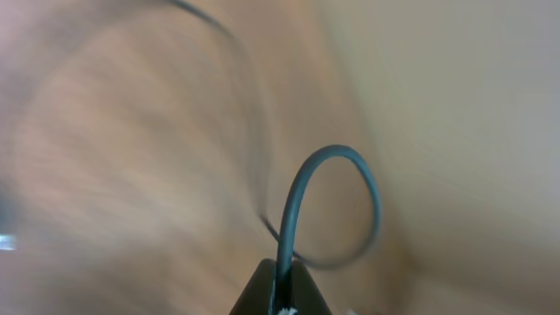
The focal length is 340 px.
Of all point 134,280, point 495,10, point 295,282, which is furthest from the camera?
point 495,10

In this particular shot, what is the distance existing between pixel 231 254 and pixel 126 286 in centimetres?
12.0

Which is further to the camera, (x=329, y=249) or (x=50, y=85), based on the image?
(x=329, y=249)

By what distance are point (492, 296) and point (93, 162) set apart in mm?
895

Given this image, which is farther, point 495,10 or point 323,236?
point 323,236

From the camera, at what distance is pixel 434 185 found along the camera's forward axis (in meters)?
0.605

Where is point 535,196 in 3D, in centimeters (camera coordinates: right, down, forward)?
(38.6, 5.9, 49.6)

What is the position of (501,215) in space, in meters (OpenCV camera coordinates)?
(0.380, 0.099, 0.565)

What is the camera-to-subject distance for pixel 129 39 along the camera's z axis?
0.932 ft

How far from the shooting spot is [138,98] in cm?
29.4

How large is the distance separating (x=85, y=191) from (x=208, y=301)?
0.599 feet

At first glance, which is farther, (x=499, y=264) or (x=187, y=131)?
(x=499, y=264)

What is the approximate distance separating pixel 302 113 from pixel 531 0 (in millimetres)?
274

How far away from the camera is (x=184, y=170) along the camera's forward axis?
0.335 metres

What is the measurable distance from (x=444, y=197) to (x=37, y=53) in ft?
2.036

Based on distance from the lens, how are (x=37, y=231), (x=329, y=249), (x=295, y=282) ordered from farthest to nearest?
1. (x=329, y=249)
2. (x=37, y=231)
3. (x=295, y=282)

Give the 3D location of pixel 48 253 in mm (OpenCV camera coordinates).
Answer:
(-175, 72, 253)

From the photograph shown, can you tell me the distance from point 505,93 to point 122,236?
454 mm

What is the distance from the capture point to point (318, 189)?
0.507 m

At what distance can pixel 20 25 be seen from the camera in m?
0.230

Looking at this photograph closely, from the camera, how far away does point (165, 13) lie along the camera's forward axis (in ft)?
1.002

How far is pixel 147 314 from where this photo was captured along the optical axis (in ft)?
1.043

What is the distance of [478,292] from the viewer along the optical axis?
2.644 ft
